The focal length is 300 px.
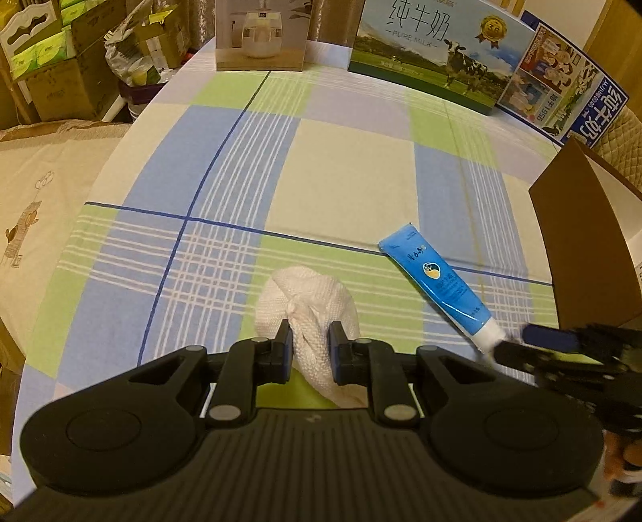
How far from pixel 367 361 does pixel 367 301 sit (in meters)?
0.144

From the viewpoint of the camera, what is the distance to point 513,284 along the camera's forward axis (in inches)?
10.61

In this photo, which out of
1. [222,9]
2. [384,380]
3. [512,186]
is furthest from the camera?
[512,186]

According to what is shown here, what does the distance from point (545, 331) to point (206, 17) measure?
5.225 ft

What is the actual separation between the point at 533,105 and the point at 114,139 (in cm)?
102.6

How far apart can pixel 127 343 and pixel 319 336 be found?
0.161 meters

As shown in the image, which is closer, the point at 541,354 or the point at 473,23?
the point at 541,354

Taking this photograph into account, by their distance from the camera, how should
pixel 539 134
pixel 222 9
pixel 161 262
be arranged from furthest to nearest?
pixel 539 134
pixel 222 9
pixel 161 262

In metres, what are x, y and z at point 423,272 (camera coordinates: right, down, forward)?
(0.097, 0.015, 0.251)

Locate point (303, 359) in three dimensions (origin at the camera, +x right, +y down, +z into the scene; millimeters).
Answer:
(-4, 46, 126)

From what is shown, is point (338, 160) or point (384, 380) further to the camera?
point (338, 160)

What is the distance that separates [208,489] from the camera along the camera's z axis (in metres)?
0.037

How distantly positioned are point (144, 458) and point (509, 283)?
0.332 m

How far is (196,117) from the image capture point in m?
0.320

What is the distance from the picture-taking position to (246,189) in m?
0.277

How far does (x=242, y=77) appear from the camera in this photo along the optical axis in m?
0.376

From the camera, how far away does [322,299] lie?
144 mm

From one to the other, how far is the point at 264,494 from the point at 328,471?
0.041 ft

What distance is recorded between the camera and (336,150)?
321 millimetres

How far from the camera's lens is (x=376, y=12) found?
324mm

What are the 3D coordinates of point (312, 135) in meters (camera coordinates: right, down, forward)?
(-0.001, -0.139, 0.328)

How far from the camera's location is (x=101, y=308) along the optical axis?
0.199 m
